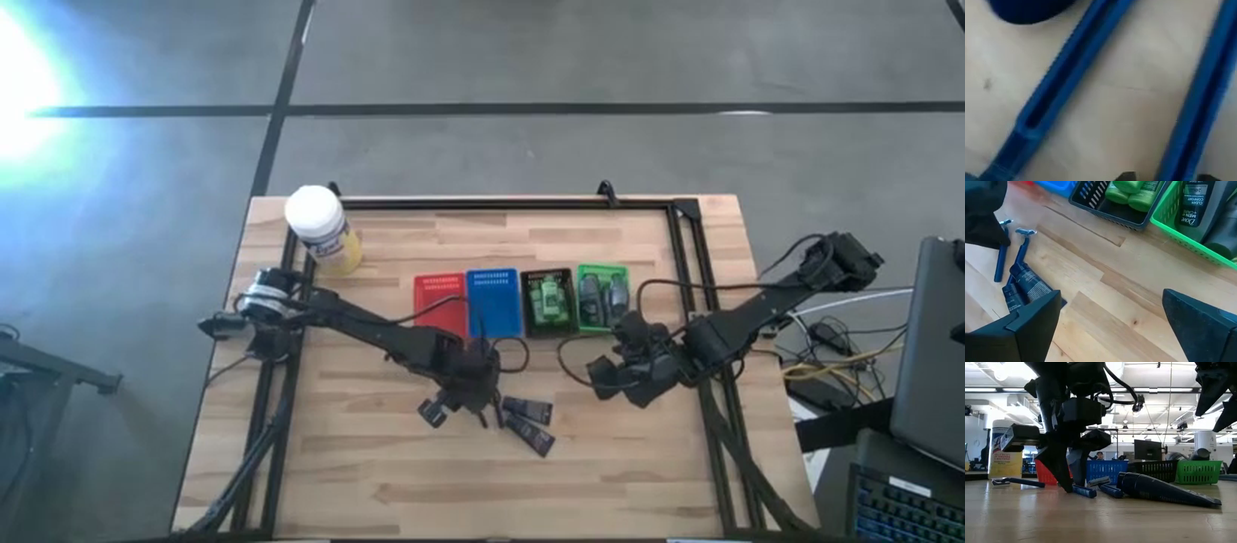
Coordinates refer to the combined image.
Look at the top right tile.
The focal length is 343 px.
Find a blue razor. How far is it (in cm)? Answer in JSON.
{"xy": [1192, 116], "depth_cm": 9.5}
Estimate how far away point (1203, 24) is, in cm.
9.9
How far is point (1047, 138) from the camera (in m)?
0.105
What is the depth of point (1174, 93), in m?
0.101
